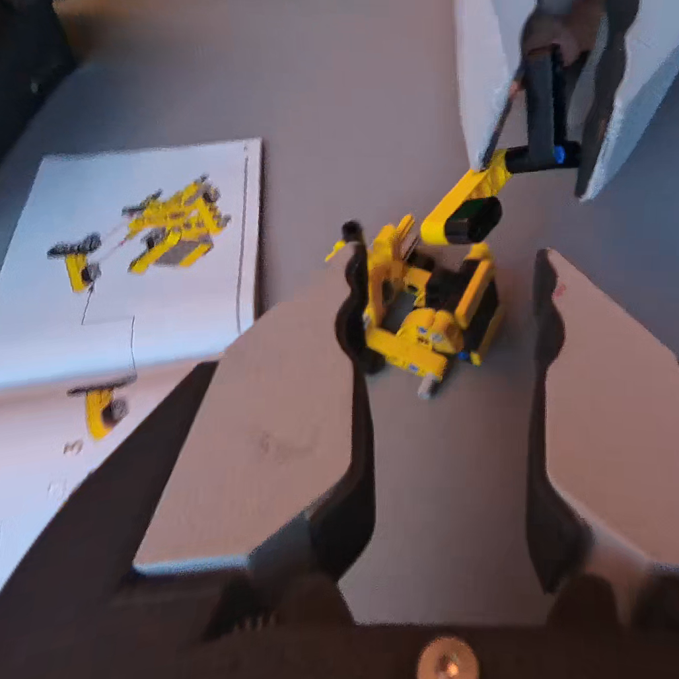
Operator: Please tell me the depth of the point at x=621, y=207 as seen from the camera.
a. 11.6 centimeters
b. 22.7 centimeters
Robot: b.
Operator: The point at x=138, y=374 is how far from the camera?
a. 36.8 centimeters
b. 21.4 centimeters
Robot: b.
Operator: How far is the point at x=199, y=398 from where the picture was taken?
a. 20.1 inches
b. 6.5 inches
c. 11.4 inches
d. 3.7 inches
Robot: d.
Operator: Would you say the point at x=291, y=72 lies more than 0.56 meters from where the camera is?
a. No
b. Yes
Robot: a.
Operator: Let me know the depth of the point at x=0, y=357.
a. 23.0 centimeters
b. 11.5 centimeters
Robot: a.
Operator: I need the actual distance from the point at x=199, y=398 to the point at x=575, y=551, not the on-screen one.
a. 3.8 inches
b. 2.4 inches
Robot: b.
